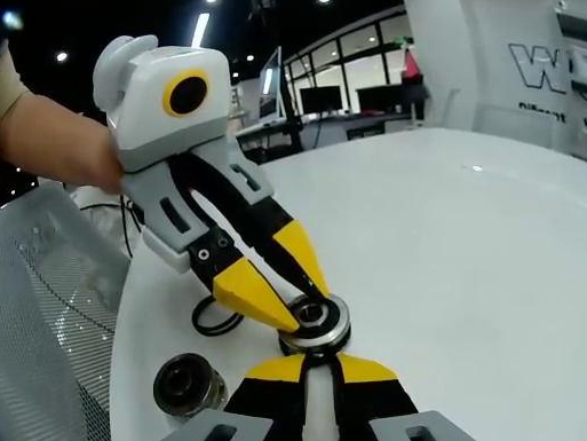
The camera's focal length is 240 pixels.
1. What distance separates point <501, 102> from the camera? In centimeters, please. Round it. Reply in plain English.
In camera coordinates, point <501, 102> has a depth of 129 centimeters.
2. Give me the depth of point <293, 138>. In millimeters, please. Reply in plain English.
The z-distance from the camera to point <293, 138> is 816 millimeters.
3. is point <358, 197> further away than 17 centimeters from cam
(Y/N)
Y
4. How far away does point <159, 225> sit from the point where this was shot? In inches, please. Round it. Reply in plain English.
Looking through the camera, point <159, 225> is about 4 inches away.
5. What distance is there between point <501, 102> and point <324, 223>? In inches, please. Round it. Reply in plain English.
The actual distance between point <501, 102> and point <324, 223> is close to 88 inches.
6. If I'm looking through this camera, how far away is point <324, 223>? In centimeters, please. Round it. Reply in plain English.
Point <324, 223> lies at roughly 27 centimeters from the camera.
